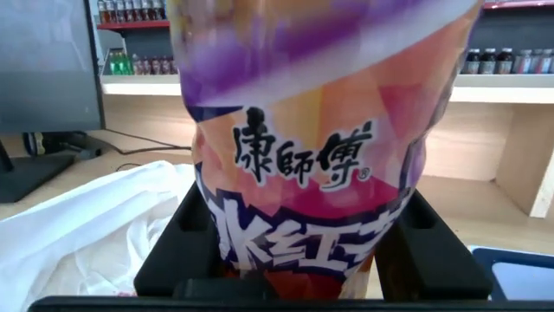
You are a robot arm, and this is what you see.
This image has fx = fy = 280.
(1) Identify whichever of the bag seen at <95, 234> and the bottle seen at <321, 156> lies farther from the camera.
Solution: The bag.
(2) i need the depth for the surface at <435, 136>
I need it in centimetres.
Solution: ~47.4 centimetres.
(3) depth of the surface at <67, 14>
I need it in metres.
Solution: ~0.463 metres.
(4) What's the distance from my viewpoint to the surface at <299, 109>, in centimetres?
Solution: ~5.4 centimetres.
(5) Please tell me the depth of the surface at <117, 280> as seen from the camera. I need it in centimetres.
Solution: ~30.1 centimetres.
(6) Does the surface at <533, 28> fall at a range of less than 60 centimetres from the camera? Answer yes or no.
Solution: No.
